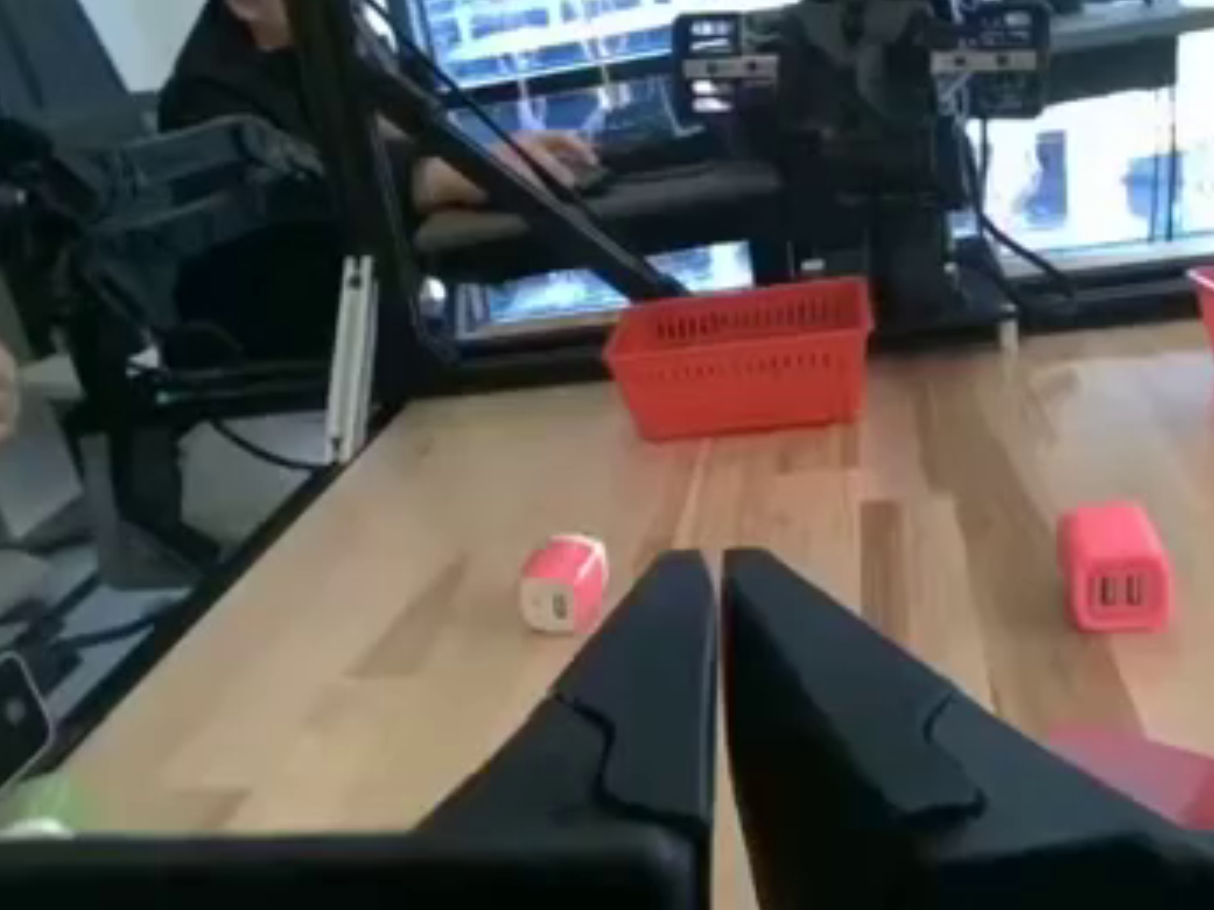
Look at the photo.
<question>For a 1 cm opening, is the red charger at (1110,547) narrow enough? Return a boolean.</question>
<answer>false</answer>
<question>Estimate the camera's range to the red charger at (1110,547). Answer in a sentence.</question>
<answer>The distance between the lens and the red charger at (1110,547) is 16.2 in.</answer>
